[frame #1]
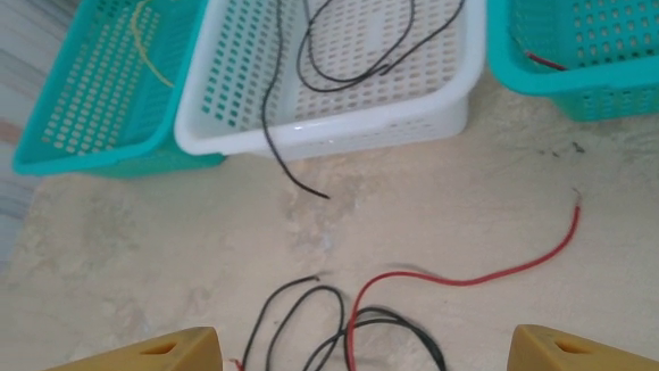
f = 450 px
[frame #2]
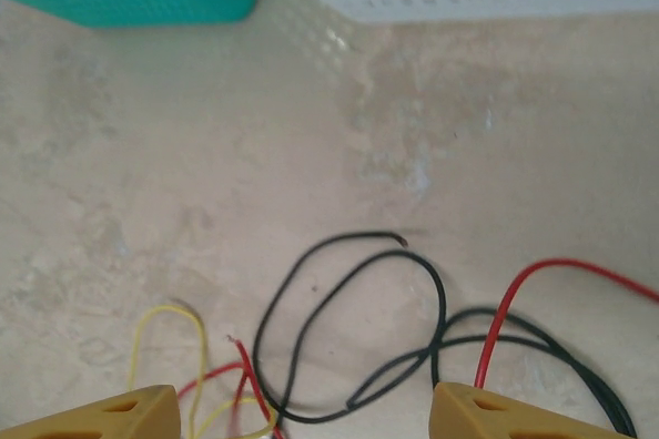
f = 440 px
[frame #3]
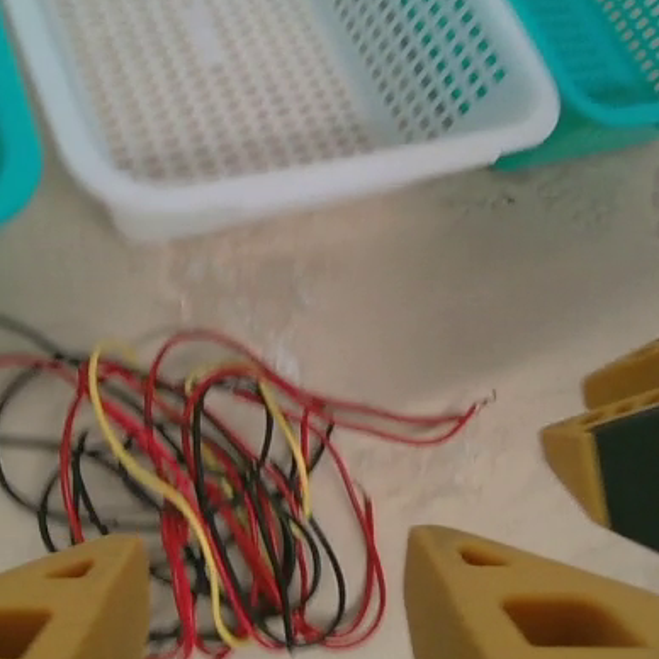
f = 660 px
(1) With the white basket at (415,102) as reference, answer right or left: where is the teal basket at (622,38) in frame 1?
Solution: Right
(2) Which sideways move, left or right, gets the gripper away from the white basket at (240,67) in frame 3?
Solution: Right
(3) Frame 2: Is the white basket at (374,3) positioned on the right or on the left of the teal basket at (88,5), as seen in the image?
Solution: Right
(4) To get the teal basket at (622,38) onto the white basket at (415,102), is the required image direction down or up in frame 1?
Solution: Down
